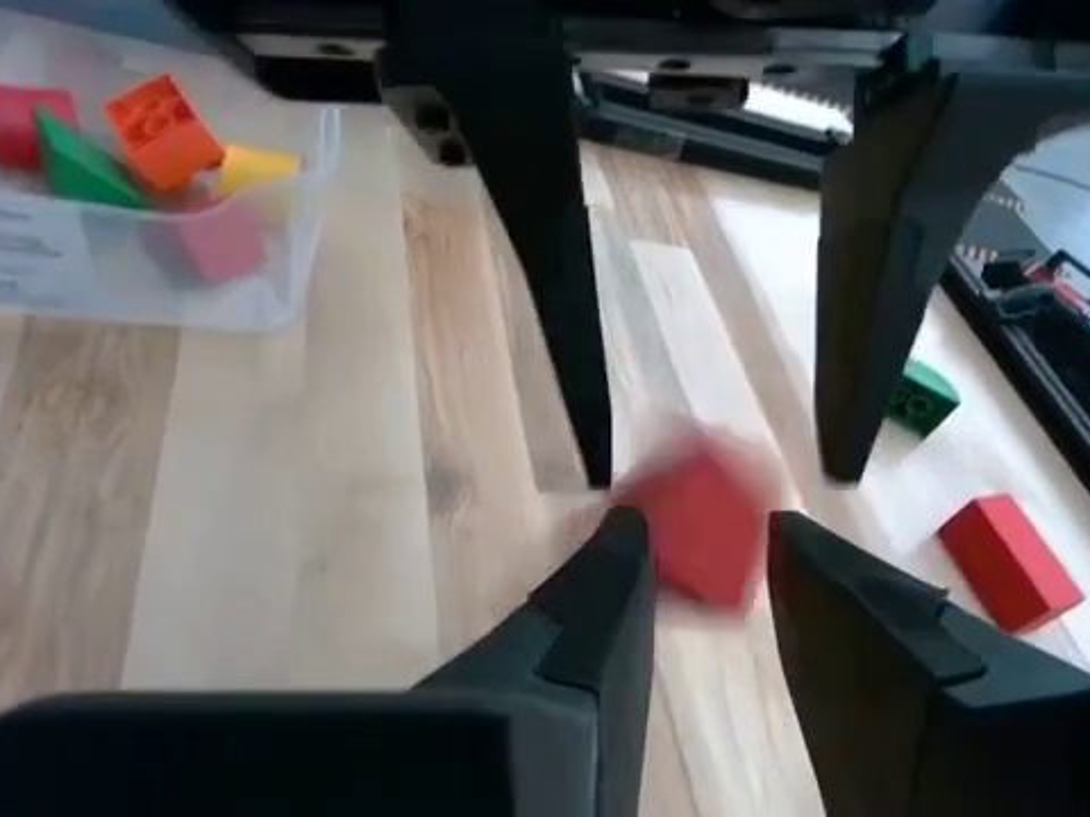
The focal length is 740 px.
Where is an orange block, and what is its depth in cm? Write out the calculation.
Position in the image: (169, 144)
Edges: (124, 156), (196, 116)
Apparent size = sqrt((196 - 124)^2 + (156 - 116)^2) = 82 px
Actual size ≈ 3.6 cm
Depth = focal length * actual size / apparent size = 740 * 3.6 / 82 = 32.5 cm
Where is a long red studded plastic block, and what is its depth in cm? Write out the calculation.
Position in the image: (1023, 582)
Edges: (974, 589), (1042, 540)
Apparent size = sqrt((1042 - 974)^2 + (589 - 540)^2) = 84 px
Actual size ≈ 4.0 cm
Depth = focal length * actual size / apparent size = 740 * 4.0 / 84 = 35.2 cm
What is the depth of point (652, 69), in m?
0.14
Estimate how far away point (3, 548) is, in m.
0.21
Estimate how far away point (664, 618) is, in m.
0.28
